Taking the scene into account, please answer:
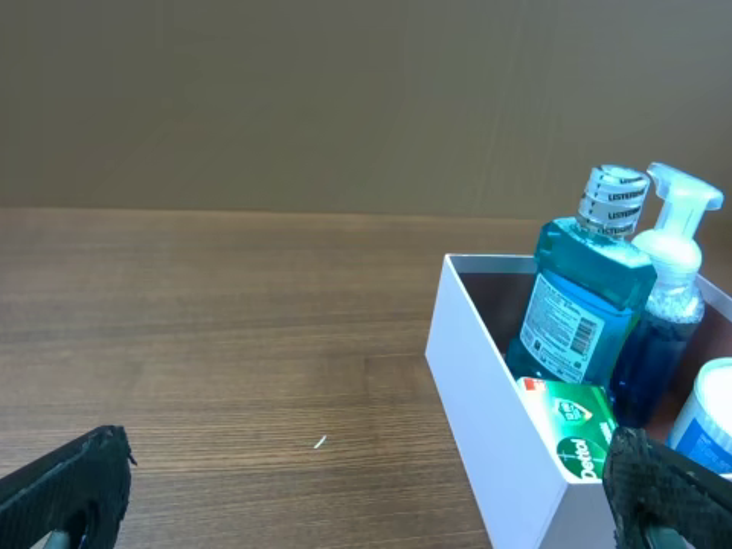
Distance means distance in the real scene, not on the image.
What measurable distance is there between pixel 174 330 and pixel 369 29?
14.41 inches

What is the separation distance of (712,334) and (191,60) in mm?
532

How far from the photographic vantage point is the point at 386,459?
0.31 meters

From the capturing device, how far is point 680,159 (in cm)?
66.4

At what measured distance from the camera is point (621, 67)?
58.6 centimetres

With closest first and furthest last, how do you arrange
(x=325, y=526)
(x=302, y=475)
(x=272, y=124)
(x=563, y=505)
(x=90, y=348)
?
(x=563, y=505)
(x=325, y=526)
(x=302, y=475)
(x=90, y=348)
(x=272, y=124)

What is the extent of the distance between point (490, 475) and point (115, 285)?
0.36 meters

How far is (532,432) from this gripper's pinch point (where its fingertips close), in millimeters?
157

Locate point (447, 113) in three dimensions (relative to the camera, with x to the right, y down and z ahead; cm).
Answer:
(9.6, -19.0, 58.5)

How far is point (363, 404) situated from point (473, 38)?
422 millimetres

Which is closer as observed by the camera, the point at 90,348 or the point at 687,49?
the point at 90,348

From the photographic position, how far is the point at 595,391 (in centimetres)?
29.9

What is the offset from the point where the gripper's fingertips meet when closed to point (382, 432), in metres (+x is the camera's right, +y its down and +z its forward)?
(0.011, 0.070, 0.232)

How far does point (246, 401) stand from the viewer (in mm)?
339

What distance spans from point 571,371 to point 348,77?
0.39 m

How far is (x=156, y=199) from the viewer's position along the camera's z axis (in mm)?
588

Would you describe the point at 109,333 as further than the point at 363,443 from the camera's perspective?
Yes

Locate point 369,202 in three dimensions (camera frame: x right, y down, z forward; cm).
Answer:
(0.5, -9.2, 63.0)

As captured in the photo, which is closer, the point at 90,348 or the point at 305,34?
the point at 90,348

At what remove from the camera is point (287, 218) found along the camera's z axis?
23.76 inches

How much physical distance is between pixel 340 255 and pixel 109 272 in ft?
0.74

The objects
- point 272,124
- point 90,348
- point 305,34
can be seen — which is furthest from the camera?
point 272,124

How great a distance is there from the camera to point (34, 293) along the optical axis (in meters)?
0.42

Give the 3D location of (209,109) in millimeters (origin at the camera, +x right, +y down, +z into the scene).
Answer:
(-172, -182, 545)

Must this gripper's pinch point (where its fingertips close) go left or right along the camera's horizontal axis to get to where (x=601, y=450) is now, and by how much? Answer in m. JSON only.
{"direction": "right", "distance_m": 0.125}

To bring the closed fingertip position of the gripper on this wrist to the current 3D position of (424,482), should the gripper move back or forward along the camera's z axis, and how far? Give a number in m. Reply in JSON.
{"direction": "forward", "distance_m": 0.200}

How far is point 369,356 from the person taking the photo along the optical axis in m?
0.39
